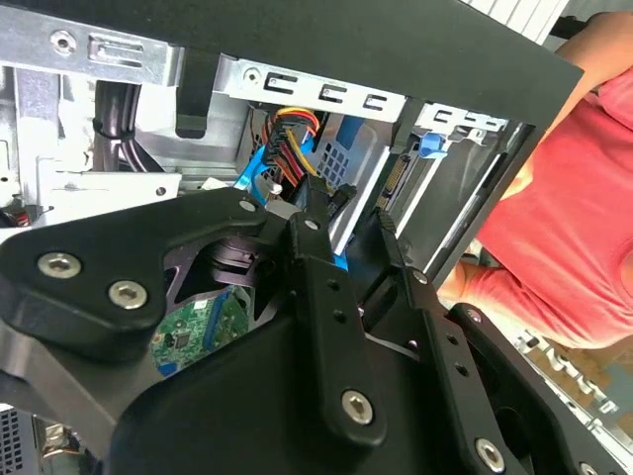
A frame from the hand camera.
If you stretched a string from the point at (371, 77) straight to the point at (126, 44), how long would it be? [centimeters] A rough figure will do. 8cm.
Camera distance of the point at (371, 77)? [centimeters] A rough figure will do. 14cm.
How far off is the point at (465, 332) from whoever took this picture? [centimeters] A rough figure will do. 11cm.
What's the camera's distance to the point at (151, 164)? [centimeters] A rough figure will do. 16cm.
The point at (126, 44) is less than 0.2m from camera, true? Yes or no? Yes.
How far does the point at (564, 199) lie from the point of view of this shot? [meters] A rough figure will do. 0.70m.
